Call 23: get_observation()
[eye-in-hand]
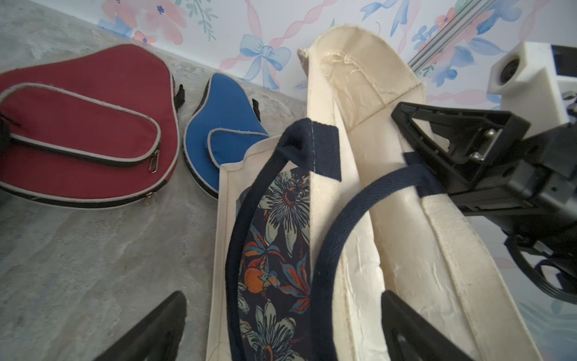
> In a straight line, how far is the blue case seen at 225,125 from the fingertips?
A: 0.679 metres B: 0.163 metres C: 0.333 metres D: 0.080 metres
C
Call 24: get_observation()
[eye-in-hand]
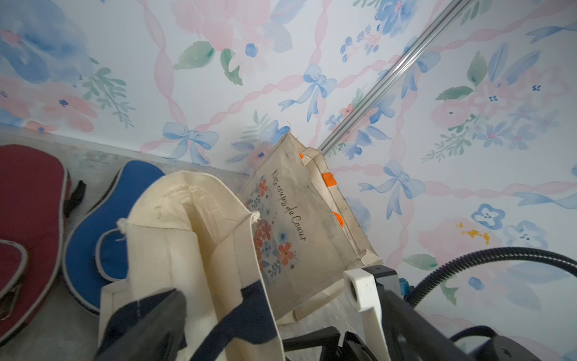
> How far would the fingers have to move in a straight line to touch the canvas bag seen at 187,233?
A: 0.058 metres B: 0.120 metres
B
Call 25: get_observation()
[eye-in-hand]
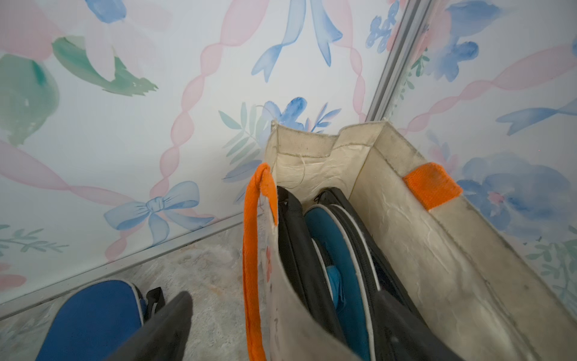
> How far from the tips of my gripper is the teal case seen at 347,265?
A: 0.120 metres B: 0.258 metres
A
